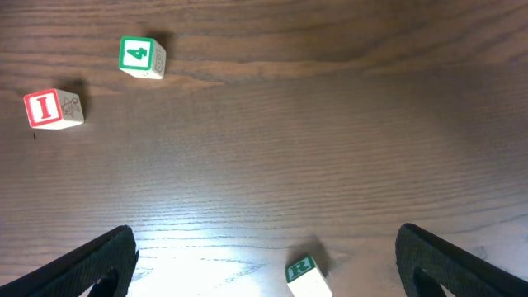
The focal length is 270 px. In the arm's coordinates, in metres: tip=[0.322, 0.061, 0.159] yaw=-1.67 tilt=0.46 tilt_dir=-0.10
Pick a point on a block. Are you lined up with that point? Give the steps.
Block: pixel (54, 110)
Where the gripper would land: (262, 188)
Error right in the image ≈ -0.185 m
Error up in the image ≈ 0.072 m
Image right, in the arm's axes = (cos(yaw), sin(yaw)) = (cos(-1.67), sin(-1.67)) = (-0.099, -0.995)
Image up, in the arm's axes = (-sin(yaw), cos(yaw)) = (0.995, -0.099)
Move = error right · image right + error up · image up = -0.185 · (-0.099, -0.995) + 0.072 · (0.995, -0.099) = (0.090, 0.177) m
Target = tip + move = (0.322, 0.061) + (0.090, 0.177) = (0.412, 0.238) m
Distance to move = √(0.090² + 0.177²) = 0.199 m
Lined up (within 0.02 m)? 0.199 ≥ 0.02, so no
